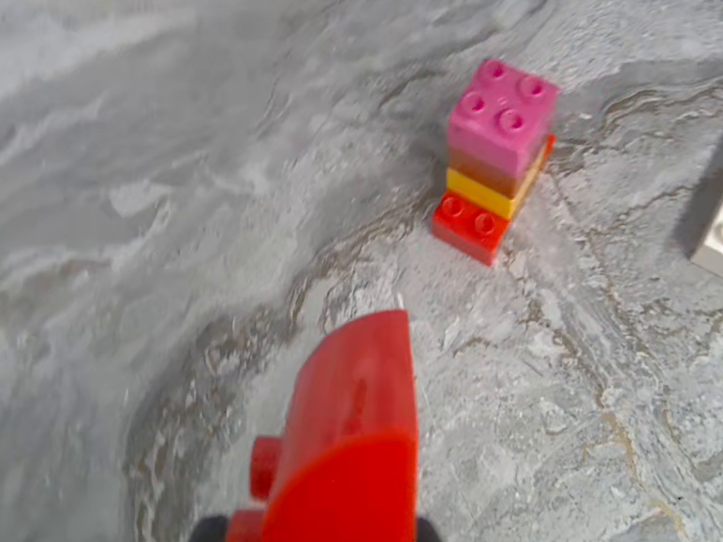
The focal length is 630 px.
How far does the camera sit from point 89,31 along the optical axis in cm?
37.8

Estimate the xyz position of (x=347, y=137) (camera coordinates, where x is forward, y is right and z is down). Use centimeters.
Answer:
(33.0, -0.8, -6.8)

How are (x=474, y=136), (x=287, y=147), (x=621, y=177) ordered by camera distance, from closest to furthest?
(x=474, y=136) < (x=621, y=177) < (x=287, y=147)

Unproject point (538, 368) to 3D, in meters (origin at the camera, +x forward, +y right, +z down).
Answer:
(0.282, 0.075, 0.037)

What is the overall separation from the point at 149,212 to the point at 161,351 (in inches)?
2.85

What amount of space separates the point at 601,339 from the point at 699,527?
0.237 feet

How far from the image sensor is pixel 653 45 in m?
0.33

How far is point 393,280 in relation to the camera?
30.1 cm

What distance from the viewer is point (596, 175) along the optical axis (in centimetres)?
30.7

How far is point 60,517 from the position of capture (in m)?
0.28

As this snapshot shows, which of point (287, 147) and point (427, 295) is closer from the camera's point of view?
point (427, 295)

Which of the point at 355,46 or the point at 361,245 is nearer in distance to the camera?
the point at 361,245

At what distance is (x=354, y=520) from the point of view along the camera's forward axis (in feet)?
0.26

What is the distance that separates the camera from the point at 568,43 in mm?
333

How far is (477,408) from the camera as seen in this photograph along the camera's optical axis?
0.28m

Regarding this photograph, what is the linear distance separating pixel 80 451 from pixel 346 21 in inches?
10.04

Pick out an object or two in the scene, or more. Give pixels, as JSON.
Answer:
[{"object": "red curved brick", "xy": [348, 446]}]
